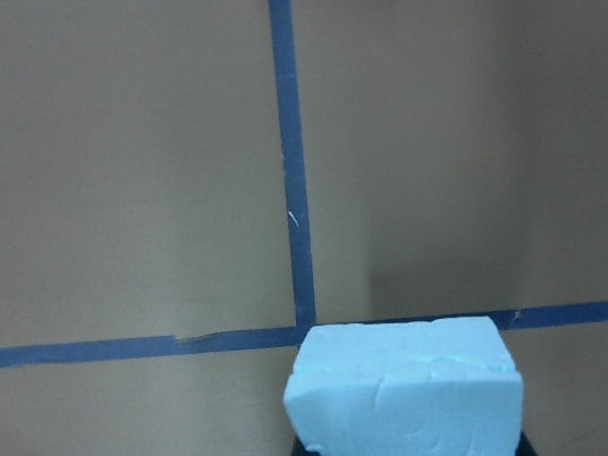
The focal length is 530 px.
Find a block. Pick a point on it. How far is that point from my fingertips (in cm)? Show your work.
Where the fingertips would meet: at (406, 448), depth ≈ 16.0 cm
Block: at (406, 407), depth ≈ 13.1 cm
Forward = object depth - fingertip depth = 13.1 - 16.0 = -2.9 cm
Right of the fingertips ≈ -0.2 cm
Down from the fingertips ≈ -2.0 cm
Straight-line distance = √(forward² + right² + down²) = √((-2.9)² + (-0.2)² + (-2.0)²) = 3.5 cm
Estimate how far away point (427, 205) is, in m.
0.247
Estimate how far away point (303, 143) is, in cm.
24.5
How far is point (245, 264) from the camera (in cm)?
25.0
